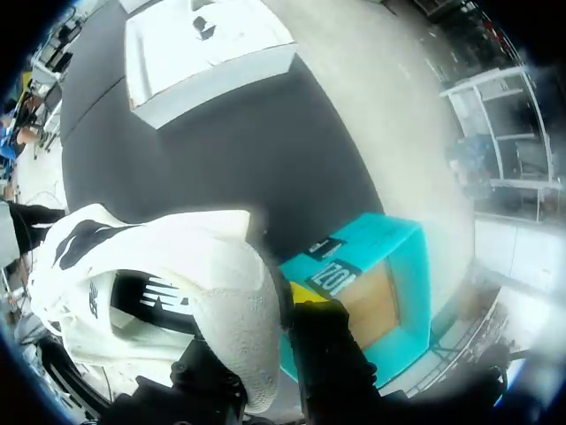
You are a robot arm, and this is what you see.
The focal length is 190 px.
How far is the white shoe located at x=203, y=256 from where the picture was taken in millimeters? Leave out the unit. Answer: 78
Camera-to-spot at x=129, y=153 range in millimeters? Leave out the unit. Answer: 283
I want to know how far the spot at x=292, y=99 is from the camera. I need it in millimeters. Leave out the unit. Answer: 317
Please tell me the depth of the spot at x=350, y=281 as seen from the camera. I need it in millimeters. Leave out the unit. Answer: 197
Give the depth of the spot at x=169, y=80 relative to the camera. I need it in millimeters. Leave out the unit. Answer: 273
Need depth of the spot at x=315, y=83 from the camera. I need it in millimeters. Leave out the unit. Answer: 319
